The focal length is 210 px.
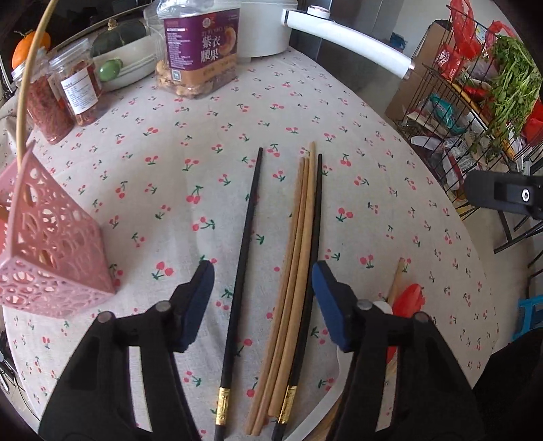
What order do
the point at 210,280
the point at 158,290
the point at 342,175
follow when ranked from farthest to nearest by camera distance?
the point at 342,175
the point at 158,290
the point at 210,280

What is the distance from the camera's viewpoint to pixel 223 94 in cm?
23.4

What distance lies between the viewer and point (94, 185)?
15.6cm

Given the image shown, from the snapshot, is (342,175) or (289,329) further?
(342,175)

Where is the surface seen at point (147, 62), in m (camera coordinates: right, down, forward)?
(-0.172, -0.225, 0.214)

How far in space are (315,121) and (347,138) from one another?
4.2cm

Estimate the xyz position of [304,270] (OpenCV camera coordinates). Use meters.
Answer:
(0.029, 0.040, 0.139)

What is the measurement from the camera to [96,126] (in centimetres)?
19.2

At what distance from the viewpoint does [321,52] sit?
386mm

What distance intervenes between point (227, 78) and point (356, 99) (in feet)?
0.642

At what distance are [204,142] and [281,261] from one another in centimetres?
13.3

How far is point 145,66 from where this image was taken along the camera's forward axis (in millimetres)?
218

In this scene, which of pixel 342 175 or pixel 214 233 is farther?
pixel 342 175

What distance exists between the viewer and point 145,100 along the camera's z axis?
218mm

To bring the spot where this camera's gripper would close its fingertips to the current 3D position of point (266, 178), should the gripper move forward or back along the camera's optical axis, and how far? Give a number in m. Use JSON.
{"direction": "forward", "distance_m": 0.047}

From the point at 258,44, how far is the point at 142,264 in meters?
0.339

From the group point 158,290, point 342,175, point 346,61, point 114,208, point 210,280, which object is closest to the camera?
point 210,280

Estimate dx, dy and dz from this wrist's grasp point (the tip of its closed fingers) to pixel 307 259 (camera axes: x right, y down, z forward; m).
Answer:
(0.032, -0.002, 0.013)

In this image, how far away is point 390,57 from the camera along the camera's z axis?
184 mm

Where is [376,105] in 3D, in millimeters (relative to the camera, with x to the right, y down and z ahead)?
(587, -551, 848)

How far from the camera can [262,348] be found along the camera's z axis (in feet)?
0.376

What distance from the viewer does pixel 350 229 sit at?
162 mm

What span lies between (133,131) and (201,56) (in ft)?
0.373

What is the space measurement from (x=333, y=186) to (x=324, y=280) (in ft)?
0.365

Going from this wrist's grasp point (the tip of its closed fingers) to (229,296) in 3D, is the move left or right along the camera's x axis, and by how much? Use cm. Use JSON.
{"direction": "left", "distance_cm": 2.2}

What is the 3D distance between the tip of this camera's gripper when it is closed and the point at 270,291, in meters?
0.019

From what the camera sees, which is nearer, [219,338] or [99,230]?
[219,338]
